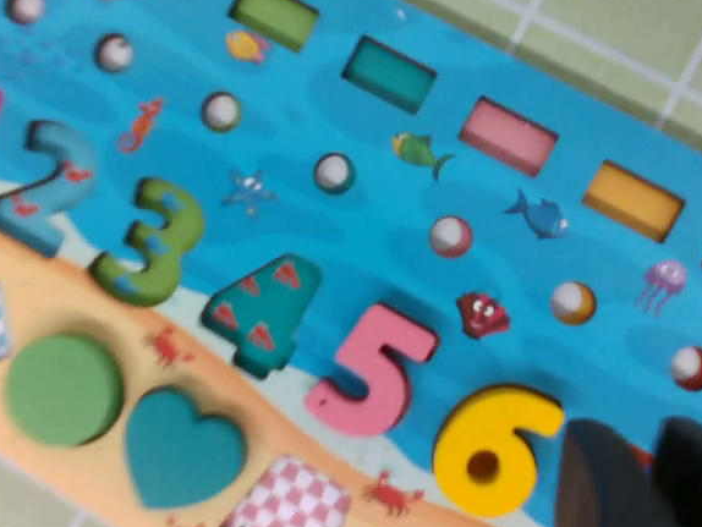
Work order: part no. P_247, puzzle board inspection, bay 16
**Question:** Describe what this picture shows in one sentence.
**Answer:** A colourful sea-themed puzzle board with number pieces, shape pieces and empty rectangular slots lies on a pale green surface with white lines, with dark gripper parts at the lower right edge.

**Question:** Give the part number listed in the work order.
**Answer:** P_247

**Question:** Where along the depth axis is the blue board seen at [316, 100], counting from the camera? Reply in plain English.
**Answer:** Somewhere near 9.3 inches.

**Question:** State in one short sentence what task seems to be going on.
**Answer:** A gripper seems to be handling pieces of a number and shape puzzle.

**Question:** What's the camera's distance to the spot at [552, 353]? Reply in plain English.
**Answer:** The spot at [552, 353] sits about 8.9 inches away.

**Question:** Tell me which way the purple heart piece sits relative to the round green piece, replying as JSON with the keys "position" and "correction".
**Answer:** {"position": "right of the round green piece and slightly lower in the picture", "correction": "the heart piece is teal, not purple"}

**Question:** I need to know if the spot at [111, 210] is closer than 5 inches to the camera. Yes or no?
**Answer:** No

